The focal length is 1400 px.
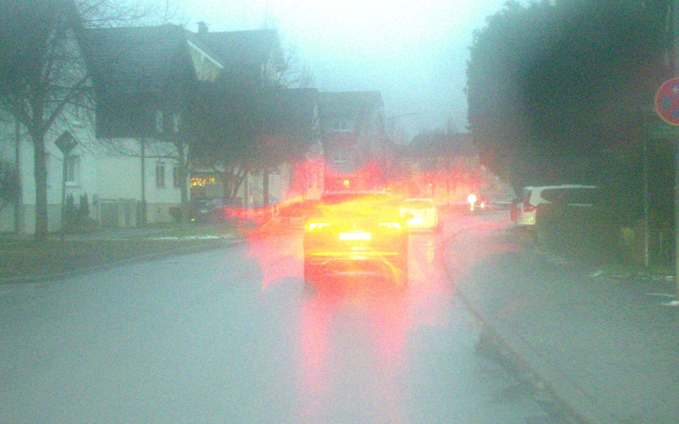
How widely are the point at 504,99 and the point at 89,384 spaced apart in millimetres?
30693

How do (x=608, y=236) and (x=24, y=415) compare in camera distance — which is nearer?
(x=24, y=415)

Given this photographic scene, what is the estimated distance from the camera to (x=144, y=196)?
71.9 meters

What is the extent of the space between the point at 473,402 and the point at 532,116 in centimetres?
3029

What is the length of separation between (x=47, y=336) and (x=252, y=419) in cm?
653

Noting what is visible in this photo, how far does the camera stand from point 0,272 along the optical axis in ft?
87.1

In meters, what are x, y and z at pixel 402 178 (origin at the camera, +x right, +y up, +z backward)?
(1.04, 0.55, -23.18)

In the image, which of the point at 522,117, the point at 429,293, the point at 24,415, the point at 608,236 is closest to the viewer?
the point at 24,415

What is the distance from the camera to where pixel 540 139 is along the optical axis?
1607 inches

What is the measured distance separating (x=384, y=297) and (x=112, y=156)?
166 ft

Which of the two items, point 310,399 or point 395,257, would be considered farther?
point 395,257

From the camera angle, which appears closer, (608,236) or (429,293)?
(429,293)

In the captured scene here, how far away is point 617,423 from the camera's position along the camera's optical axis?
9402 millimetres

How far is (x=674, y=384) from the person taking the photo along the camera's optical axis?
36.1 feet

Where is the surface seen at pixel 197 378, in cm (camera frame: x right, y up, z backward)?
(-119, -139, -1175)

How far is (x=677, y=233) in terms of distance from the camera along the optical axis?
2655 centimetres

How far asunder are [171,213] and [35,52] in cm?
4398

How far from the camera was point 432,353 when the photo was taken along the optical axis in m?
14.2

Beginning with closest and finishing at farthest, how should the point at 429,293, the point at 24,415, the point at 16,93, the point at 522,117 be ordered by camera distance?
the point at 24,415 → the point at 429,293 → the point at 16,93 → the point at 522,117

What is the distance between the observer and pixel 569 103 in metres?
40.4

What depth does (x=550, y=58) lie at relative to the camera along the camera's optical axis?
4035cm

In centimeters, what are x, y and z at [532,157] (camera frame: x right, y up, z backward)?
(565, 159, -4105)

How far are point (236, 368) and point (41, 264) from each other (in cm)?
1589
